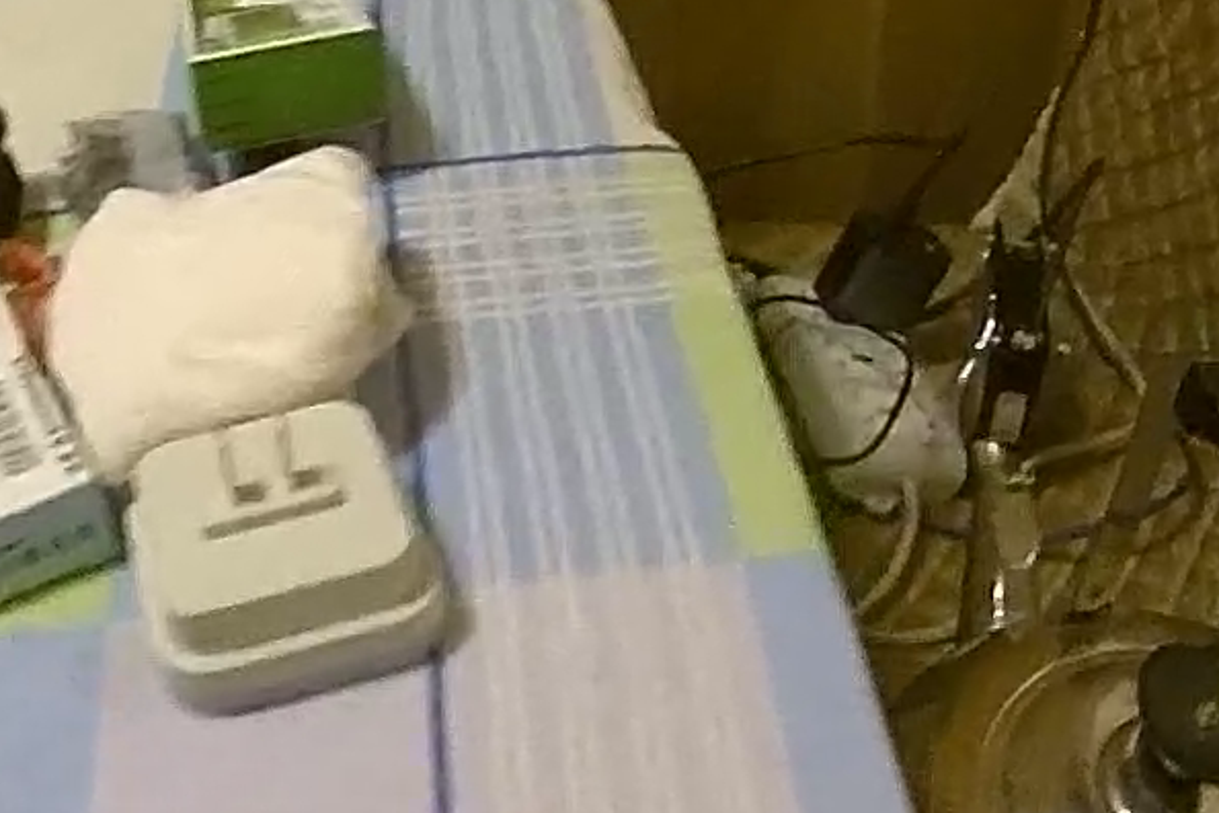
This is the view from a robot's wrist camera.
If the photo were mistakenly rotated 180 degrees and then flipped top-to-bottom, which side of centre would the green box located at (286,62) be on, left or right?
right

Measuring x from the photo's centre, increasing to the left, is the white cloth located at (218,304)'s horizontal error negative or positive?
positive

